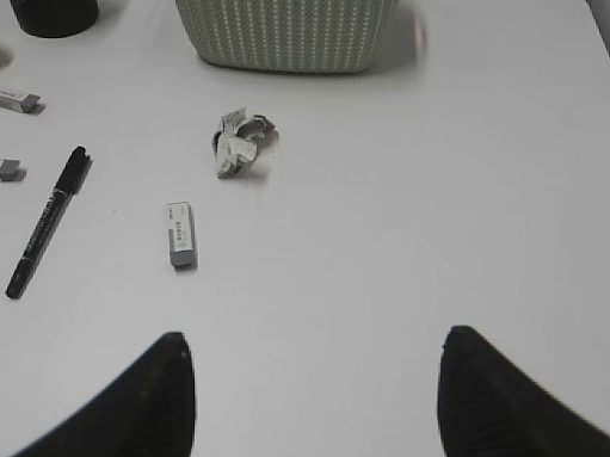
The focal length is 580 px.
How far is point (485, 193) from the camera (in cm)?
46.0
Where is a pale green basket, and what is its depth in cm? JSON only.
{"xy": [281, 31], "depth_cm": 50.0}
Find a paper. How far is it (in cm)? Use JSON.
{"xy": [235, 140], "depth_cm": 45.4}
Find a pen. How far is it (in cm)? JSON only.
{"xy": [71, 175], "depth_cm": 44.2}
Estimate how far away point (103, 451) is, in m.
0.077
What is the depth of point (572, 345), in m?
0.381
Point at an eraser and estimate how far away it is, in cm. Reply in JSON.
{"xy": [2, 97], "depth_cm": 49.0}
